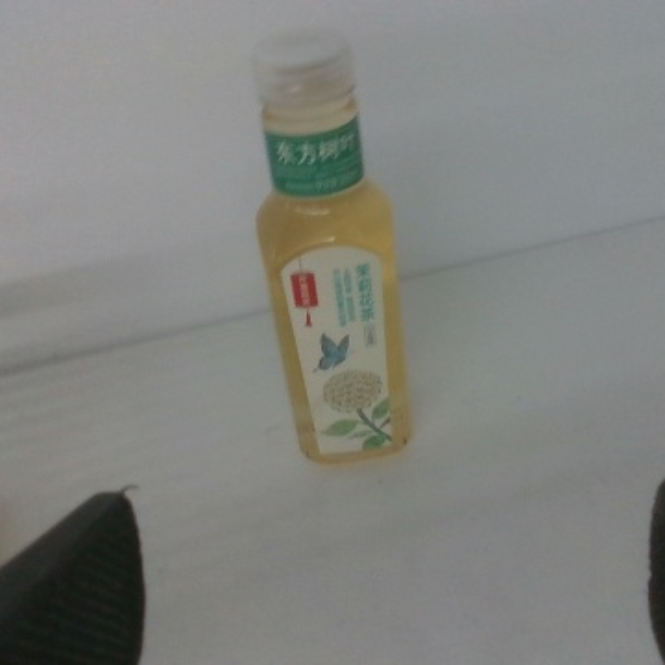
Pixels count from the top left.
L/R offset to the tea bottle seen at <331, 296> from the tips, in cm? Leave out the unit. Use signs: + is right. -2.0
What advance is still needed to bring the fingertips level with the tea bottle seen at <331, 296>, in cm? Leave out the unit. 25.5
